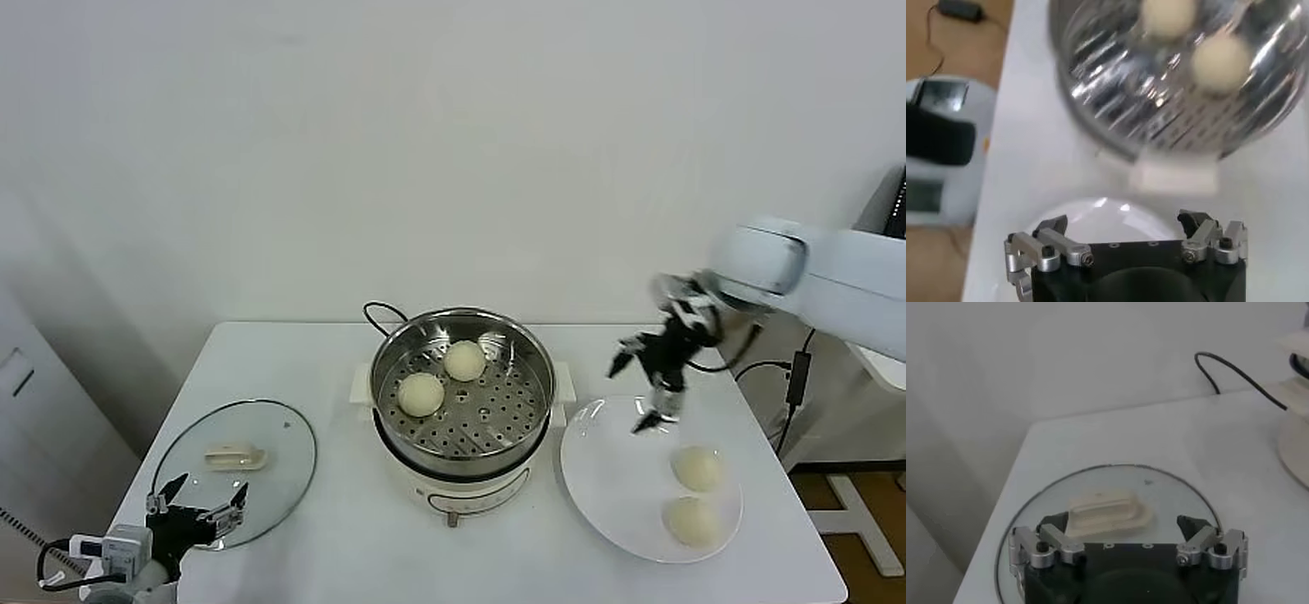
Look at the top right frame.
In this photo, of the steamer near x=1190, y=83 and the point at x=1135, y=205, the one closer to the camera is the steamer near x=1190, y=83.
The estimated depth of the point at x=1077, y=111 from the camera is 0.324m.
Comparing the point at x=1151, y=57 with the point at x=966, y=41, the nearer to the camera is the point at x=1151, y=57.
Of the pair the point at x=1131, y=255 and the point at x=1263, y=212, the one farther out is the point at x=1263, y=212.
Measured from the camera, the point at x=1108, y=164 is 0.479m away.
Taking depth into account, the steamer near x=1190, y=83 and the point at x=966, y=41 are 1.340m apart.
